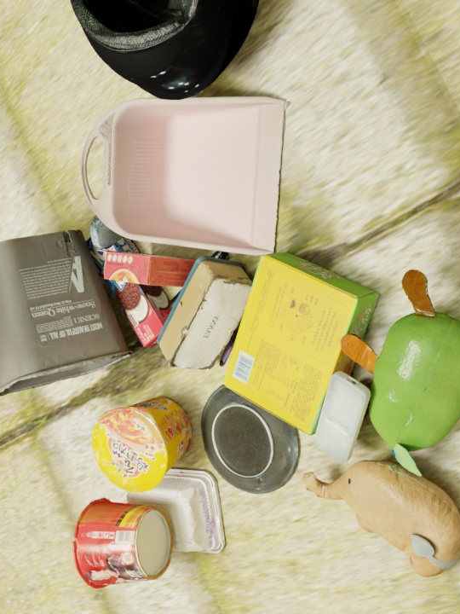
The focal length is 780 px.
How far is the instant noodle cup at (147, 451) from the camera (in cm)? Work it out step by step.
Opposite edges: (91, 442), (191, 442)
Real size across the line of sight ≈ 15.9 cm
Size in the image = 191 - 91 = 100 px
Distance = focal length × real size / size in the image = 780 × 15.9 / 100 = 124.0 cm
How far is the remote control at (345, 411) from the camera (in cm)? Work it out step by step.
Opposite edges: (354, 378), (329, 457)
Real size across the line of sight ≈ 10.8 cm
Size in the image = √((354 - 329)² + (457 - 378)²) = 83 px
Distance = focal length × real size / size in the image = 780 × 10.8 / 83 = 101.5 cm
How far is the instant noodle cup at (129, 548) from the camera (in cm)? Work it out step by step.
Opposite edges: (72, 543), (172, 543)
Real size across the line of sight ≈ 15.5 cm
Size in the image = 172 - 72 = 100 px
Distance = focal length × real size / size in the image = 780 × 15.5 / 100 = 120.9 cm
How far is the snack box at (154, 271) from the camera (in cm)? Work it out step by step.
Opposite edges: (103, 265), (188, 274)
Real size across the line of sight ≈ 12.9 cm
Size in the image = √((188 - 103)² + (274 - 265)²) = 85 px
Distance = focal length × real size / size in the image = 780 × 12.9 / 85 = 118.4 cm
